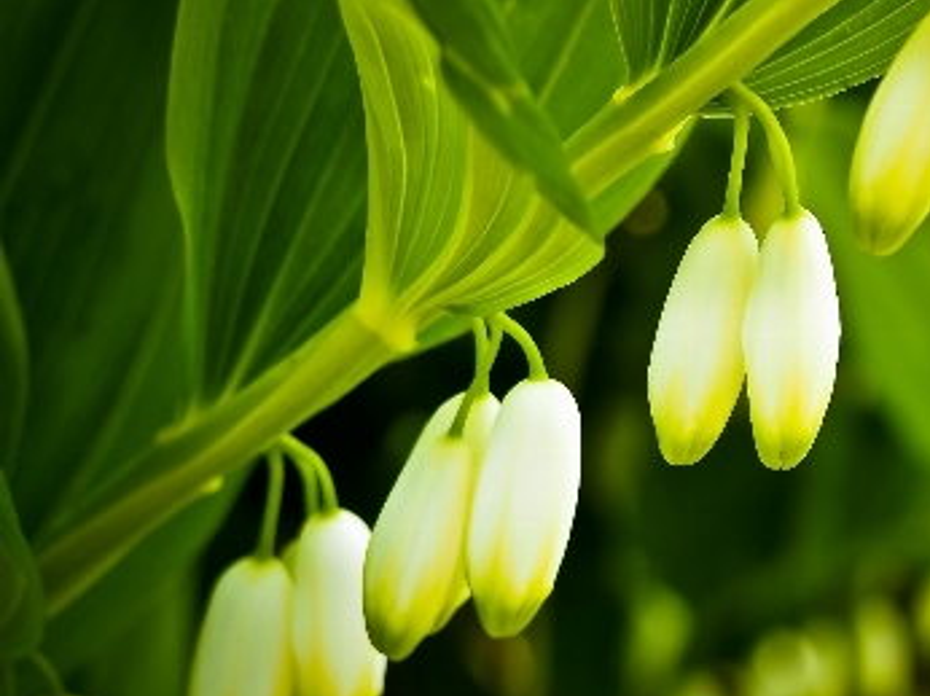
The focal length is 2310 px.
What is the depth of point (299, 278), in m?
0.190
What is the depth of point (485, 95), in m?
0.146
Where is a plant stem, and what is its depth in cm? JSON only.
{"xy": [208, 455], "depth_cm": 17.8}
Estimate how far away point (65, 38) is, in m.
0.194
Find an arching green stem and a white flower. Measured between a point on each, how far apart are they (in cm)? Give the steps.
Arching green stem: pixel (772, 143), depth ~ 16.5 cm
White flower: pixel (426, 533), depth ~ 17.0 cm
Gap across the image ~ 3.8 cm
Depth gap = 17.0 - 16.5 = 0.5 cm
Distance = sqrt(gap across the image**2 + depth gap**2) = sqrt(3.8**2 + 0.5**2) = 3.8 cm
